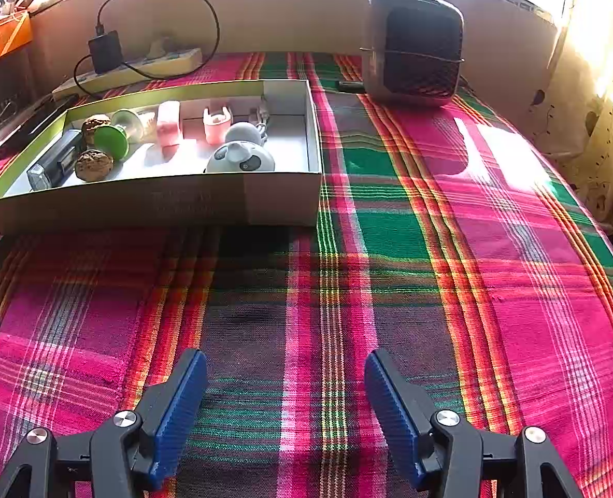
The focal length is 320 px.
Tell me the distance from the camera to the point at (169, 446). Depth: 65 mm.
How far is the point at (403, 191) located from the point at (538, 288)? The distance is about 108 mm.
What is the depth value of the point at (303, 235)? Looks like 171 mm.
